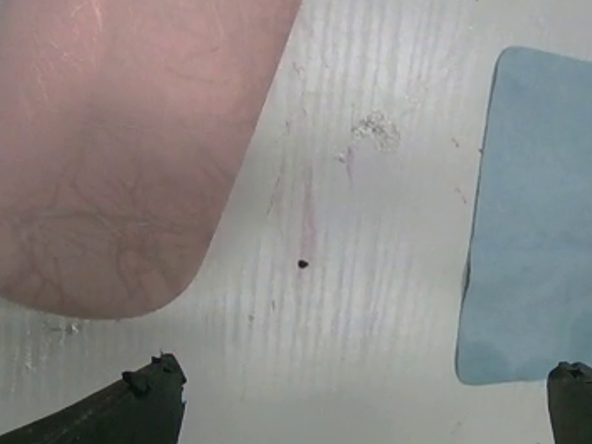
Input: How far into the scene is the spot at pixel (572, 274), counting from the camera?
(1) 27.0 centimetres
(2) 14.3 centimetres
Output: 1
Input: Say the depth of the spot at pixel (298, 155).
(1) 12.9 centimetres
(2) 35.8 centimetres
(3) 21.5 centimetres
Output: 3
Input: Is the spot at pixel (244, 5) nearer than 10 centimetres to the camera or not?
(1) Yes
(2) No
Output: 2
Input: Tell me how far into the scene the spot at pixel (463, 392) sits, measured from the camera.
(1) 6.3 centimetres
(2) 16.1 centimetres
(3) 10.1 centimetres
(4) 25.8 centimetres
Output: 4
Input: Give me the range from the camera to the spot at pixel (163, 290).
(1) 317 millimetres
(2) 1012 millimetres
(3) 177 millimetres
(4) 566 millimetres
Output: 3
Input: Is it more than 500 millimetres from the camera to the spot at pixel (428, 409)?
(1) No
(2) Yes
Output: 1
